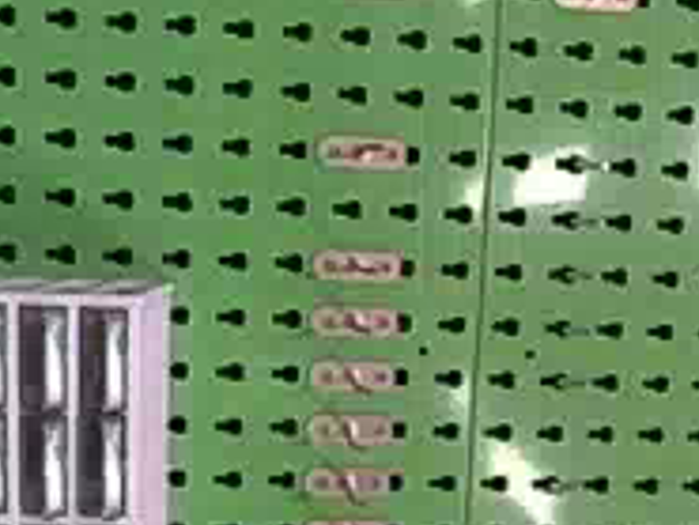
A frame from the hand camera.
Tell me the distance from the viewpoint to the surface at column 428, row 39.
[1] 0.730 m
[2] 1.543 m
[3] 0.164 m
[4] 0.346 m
1
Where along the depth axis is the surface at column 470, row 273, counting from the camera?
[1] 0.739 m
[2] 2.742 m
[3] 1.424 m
1
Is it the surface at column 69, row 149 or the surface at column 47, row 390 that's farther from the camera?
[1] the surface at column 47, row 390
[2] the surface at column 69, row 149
2
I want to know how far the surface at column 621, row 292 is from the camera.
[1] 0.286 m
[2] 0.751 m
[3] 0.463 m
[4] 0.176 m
2
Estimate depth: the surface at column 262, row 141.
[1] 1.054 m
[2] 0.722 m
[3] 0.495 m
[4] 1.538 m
2
